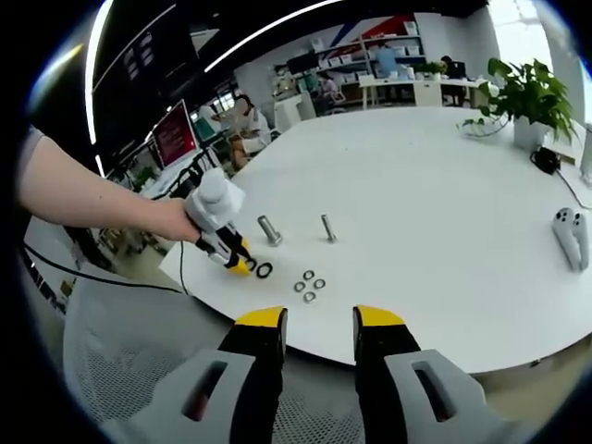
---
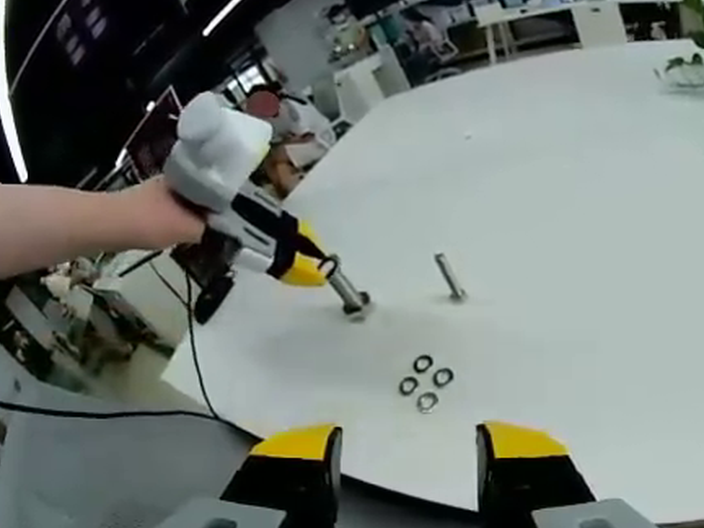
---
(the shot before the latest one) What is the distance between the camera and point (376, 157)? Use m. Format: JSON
{"value_m": 0.532}
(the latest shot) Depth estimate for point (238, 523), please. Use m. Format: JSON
{"value_m": 0.054}
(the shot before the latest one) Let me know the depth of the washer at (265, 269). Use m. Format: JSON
{"value_m": 0.353}
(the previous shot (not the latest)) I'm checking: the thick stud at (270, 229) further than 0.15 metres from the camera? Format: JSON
{"value": true}
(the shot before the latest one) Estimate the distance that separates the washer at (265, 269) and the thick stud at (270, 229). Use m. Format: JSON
{"value_m": 0.077}
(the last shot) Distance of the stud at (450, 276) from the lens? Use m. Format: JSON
{"value_m": 0.318}
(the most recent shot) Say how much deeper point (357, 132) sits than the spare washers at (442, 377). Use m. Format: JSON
{"value_m": 0.746}
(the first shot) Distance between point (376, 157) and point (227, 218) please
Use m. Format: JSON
{"value_m": 0.451}
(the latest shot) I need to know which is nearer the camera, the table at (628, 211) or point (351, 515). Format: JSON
{"value": "point (351, 515)"}
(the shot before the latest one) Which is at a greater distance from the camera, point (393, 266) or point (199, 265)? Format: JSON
{"value": "point (199, 265)"}
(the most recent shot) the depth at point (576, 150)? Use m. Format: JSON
{"value_m": 0.407}
